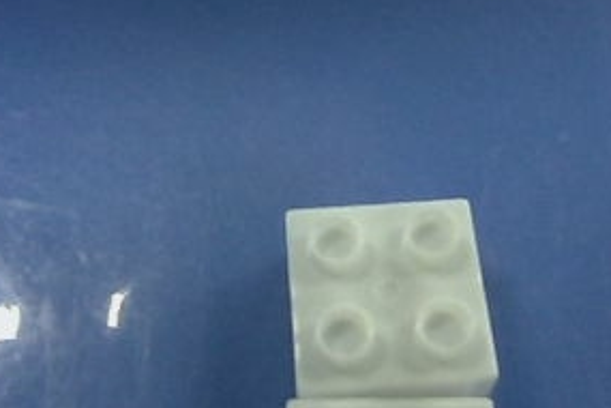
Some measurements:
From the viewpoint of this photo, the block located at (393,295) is 16.0 cm away.
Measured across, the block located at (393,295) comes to 3.1 cm.
